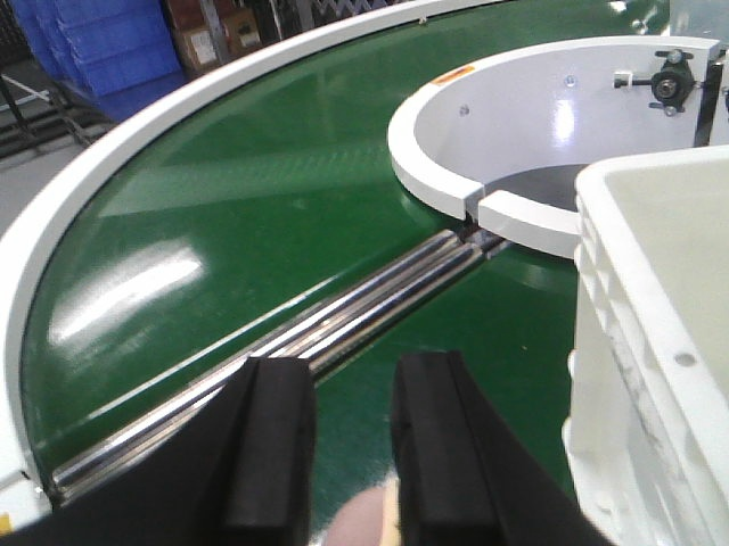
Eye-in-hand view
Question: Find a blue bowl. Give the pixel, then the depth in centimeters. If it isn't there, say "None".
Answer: None

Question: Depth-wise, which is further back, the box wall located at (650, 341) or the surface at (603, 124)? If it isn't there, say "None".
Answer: surface at (603, 124)

